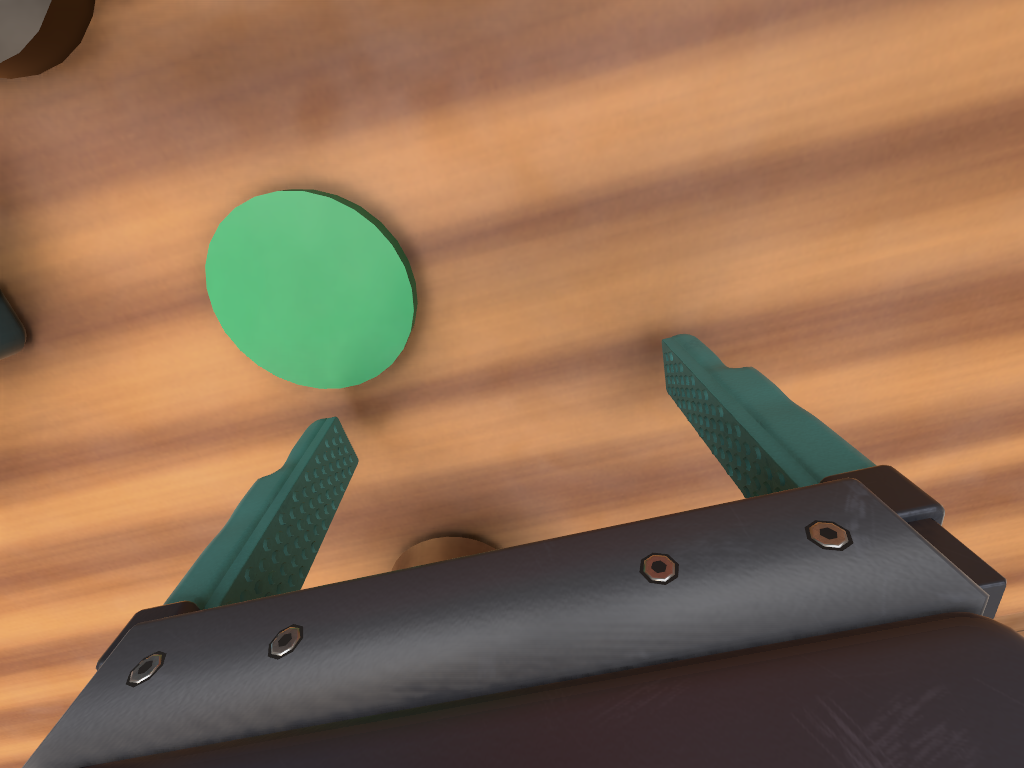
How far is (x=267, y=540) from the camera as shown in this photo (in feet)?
0.340

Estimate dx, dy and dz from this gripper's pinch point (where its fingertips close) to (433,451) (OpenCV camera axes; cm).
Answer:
(-2.8, 2.1, 2.6)

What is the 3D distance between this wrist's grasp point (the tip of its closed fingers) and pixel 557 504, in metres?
0.066

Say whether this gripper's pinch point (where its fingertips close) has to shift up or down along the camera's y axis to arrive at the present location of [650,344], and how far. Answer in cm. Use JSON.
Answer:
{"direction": "up", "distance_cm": 2.1}

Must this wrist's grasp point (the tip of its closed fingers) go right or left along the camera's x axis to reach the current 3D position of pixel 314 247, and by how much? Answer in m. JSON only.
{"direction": "left", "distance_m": 0.056}

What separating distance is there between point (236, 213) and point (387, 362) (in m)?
0.061

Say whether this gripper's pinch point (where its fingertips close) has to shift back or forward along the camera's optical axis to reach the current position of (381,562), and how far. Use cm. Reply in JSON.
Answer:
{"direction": "forward", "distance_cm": 5.3}

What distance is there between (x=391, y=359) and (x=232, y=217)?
0.201 ft

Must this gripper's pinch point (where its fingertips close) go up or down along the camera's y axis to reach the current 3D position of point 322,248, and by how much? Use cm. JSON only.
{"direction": "up", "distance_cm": 4.8}

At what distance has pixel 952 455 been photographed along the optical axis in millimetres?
189

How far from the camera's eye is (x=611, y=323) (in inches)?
6.18

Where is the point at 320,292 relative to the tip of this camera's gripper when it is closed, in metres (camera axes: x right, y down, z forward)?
(-0.057, -0.035, -0.012)

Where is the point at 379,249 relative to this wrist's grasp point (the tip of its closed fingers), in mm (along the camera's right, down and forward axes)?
(-37, -47, -17)

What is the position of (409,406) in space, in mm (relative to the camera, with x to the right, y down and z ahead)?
(-39, 9, 169)

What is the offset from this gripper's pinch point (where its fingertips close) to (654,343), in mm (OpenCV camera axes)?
(55, -21, 8)

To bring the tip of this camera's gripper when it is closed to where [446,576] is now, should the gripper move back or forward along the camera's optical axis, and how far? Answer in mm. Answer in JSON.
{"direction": "back", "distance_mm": 90}

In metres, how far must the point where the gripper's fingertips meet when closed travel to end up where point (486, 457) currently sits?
0.037

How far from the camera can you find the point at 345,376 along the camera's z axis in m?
0.154

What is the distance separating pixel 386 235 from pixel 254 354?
61 millimetres

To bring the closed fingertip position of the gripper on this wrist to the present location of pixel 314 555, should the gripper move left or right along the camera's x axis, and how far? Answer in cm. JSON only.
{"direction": "left", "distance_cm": 5.0}
